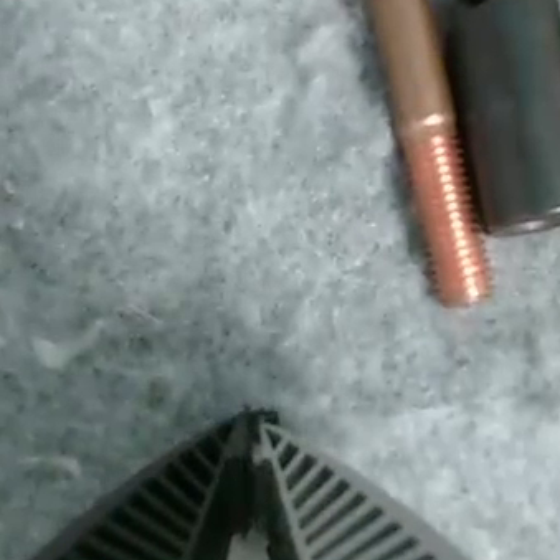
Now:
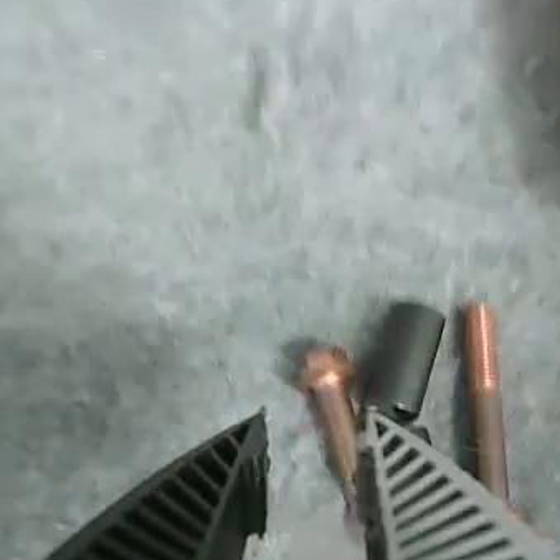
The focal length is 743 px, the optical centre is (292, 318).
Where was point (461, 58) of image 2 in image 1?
out of view
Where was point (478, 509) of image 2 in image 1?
on the gripper
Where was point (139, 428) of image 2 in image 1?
[31, 1]
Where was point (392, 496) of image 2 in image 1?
on the gripper
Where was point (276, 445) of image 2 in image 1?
[273, 40]
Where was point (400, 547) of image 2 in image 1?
on the gripper
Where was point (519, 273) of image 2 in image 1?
out of view
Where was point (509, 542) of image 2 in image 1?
on the gripper
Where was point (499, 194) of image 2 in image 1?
out of view
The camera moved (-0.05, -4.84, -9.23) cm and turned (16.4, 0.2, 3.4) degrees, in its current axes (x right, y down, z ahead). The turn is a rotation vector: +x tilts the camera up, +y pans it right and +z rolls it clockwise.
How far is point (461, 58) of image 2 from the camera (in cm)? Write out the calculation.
Same point in image 1: out of view, so can't triangulate
Depth by eye ≈ 27.9 cm
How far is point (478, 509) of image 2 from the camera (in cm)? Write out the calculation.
Same point in image 1: it moves with the camera, so can't triangulate
Depth by eye ≈ 10.0 cm
